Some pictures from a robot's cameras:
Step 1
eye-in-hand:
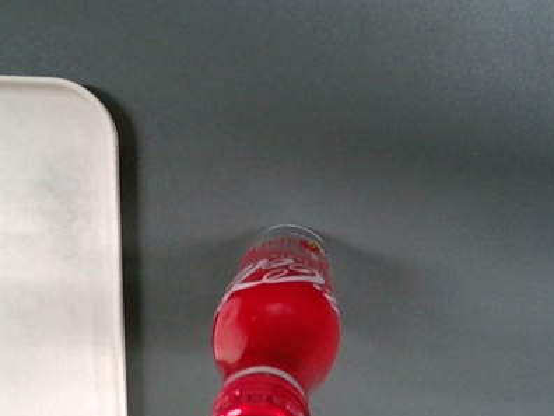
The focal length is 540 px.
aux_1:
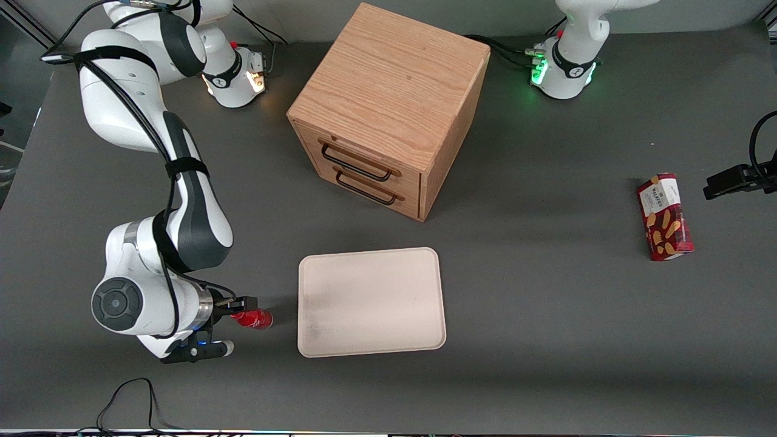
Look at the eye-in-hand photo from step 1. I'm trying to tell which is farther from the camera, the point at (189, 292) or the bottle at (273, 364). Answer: the point at (189, 292)
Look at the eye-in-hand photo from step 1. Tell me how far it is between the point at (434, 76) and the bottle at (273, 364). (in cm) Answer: approximately 20.1 centimetres
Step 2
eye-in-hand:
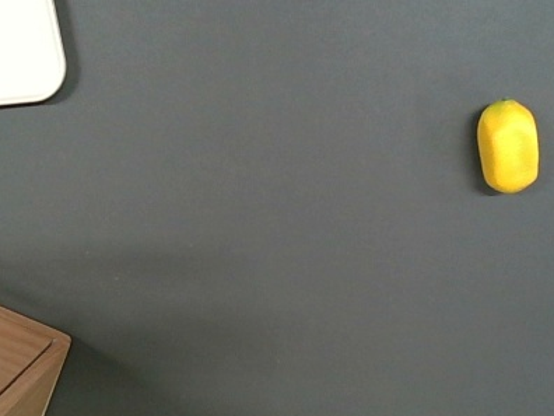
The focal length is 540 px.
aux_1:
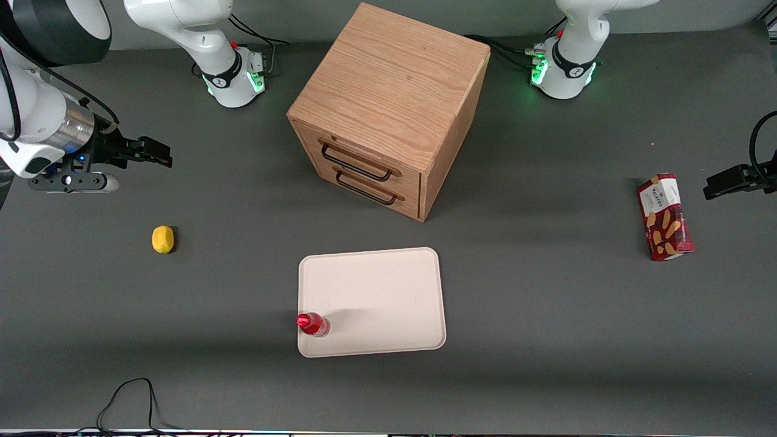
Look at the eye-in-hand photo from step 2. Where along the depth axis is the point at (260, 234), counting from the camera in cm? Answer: approximately 53.2 centimetres
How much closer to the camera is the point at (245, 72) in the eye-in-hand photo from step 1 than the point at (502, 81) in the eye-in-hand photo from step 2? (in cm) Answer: 19.2 centimetres
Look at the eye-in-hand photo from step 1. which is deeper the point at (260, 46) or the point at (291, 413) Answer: the point at (260, 46)
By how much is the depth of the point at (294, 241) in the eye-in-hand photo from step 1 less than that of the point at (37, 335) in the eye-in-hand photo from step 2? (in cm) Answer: 26.2 centimetres
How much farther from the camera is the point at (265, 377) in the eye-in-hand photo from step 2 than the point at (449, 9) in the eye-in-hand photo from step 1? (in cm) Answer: 27.7 centimetres
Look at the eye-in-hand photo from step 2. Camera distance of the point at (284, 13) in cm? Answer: approximately 48.6 centimetres
